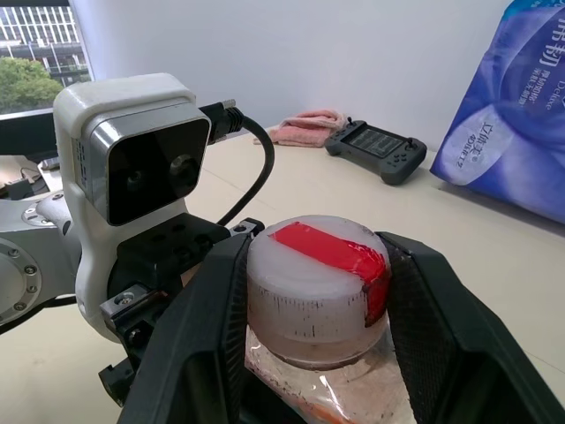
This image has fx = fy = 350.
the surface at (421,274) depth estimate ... 7.2 cm
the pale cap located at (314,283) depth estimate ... 8.0 cm
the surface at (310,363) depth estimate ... 8.6 cm
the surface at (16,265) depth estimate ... 17.2 cm
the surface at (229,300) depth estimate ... 6.7 cm
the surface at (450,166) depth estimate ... 51.4 cm
